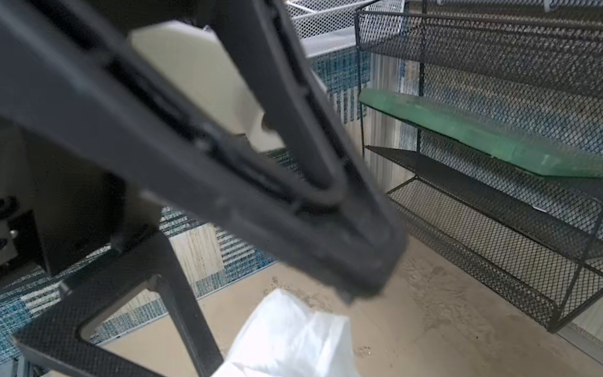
Q: Of the spot at (522, 336) and the spot at (438, 201), which is a longer way from the camera?
A: The spot at (438, 201)
Q: Of the spot at (539, 361) and the spot at (466, 138), which is a longer way from the camera?
A: The spot at (539, 361)
Q: Of the spot at (382, 126) and the spot at (556, 364), which is a longer way from the camera?
A: The spot at (382, 126)
Q: Checking: how far is the spot at (539, 361) from the spot at (556, 364)?
A: 0.02 m
Q: Range to the spot at (6, 336)?
A: 0.51 m
